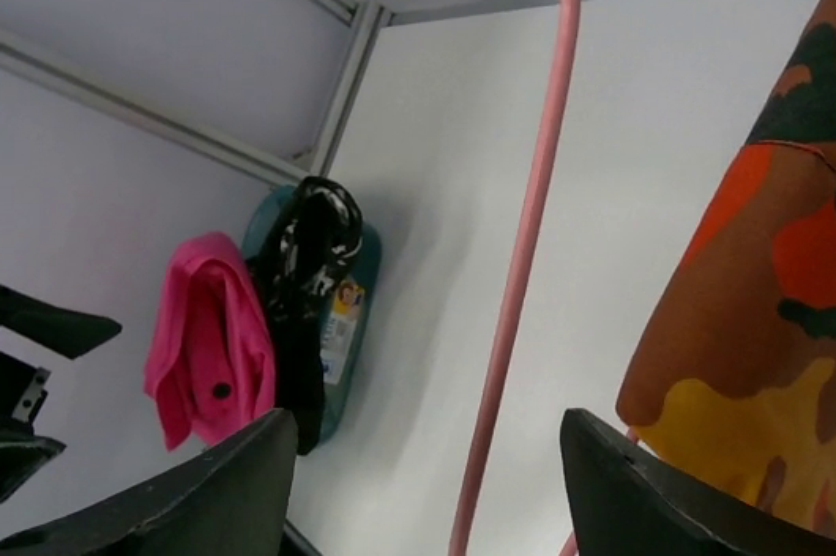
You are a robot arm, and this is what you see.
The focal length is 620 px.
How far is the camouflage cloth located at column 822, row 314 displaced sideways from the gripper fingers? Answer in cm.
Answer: 12.6 to the right
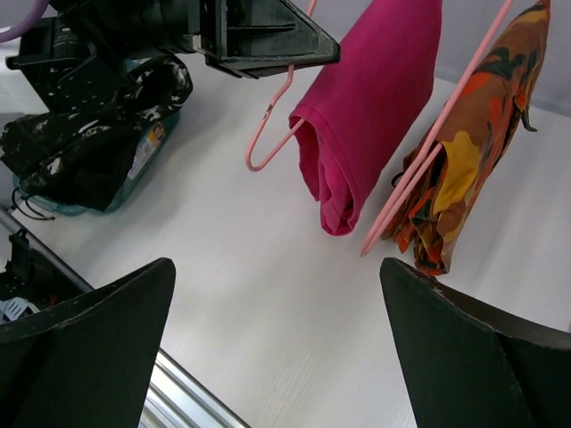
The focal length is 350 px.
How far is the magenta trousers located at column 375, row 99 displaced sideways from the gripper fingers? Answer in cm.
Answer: 9.4 to the right
